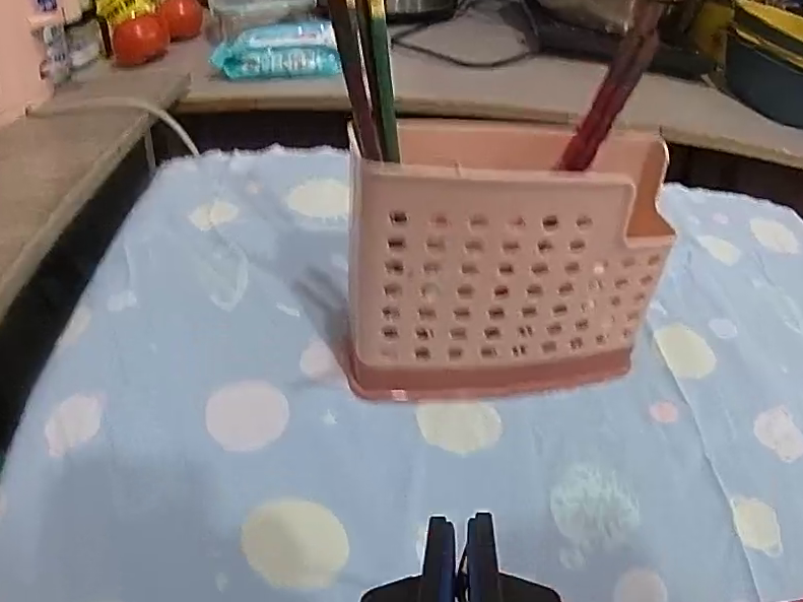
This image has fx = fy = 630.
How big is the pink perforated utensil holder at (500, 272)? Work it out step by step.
Actual size: about 16.0 cm
Edges: (506, 394), (516, 125)
Apparent size = sqrt((516 - 506)^2 + (394 - 125)^2) = 269 px
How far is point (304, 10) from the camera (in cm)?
75.2
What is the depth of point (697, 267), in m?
0.514
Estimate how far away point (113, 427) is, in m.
0.324
